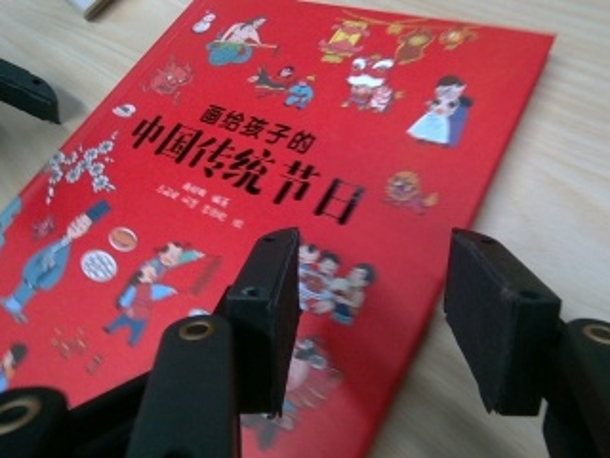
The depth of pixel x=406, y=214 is 0.121 m.
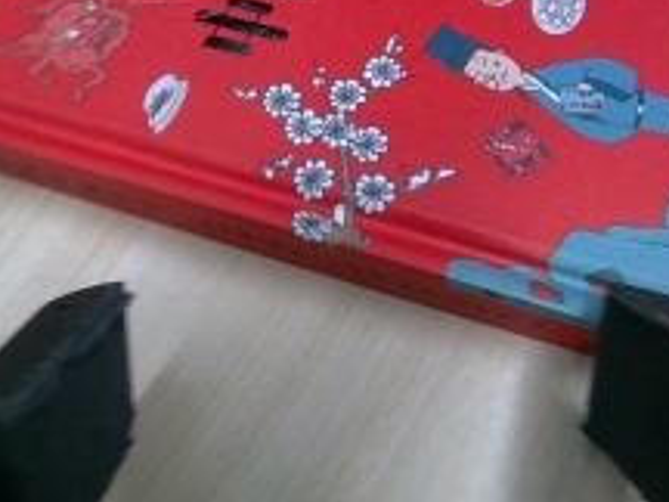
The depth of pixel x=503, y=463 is 0.102 m.
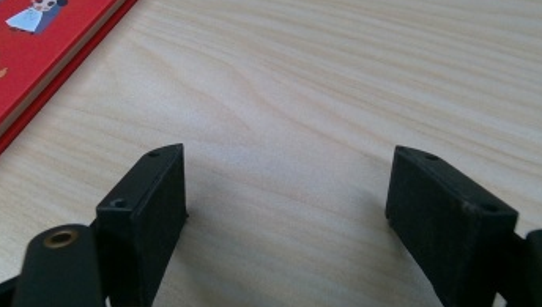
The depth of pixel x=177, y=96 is 0.128 m.
